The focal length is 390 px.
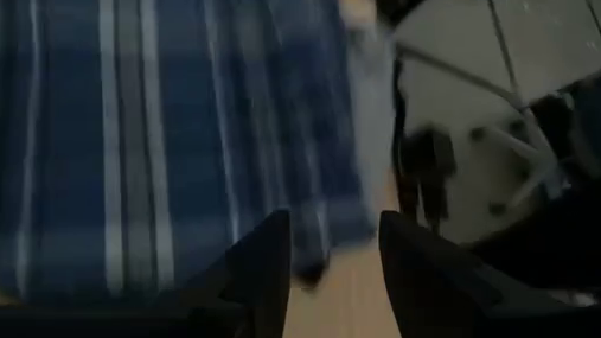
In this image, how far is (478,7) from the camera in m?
2.462

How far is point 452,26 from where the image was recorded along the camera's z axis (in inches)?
87.62

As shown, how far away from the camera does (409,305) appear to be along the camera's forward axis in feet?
0.277

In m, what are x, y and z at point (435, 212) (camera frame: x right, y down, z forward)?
(0.128, 0.042, 0.362)

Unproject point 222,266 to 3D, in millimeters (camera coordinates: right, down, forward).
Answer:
(-15, 18, 72)

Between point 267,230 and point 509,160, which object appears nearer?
point 267,230

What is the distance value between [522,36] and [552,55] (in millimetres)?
343

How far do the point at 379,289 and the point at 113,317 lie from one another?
1.034 feet

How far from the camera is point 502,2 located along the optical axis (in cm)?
262.8

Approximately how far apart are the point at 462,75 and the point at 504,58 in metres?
0.512

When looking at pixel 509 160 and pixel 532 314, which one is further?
pixel 509 160

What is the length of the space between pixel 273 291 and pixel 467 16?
8.814ft

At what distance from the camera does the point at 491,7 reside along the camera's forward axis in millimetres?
2542

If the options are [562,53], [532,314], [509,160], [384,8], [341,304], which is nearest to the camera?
[532,314]

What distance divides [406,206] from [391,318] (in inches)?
4.08

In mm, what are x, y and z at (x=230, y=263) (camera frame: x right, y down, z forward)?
(-13, 18, 72)

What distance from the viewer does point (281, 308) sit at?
88mm

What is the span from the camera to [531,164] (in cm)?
198.9

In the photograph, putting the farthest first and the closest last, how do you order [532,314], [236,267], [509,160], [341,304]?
1. [509,160]
2. [341,304]
3. [236,267]
4. [532,314]

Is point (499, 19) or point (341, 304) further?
point (499, 19)

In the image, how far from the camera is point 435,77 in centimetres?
195.8

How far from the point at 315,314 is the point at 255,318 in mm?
246

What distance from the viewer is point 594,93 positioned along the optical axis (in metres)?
1.599
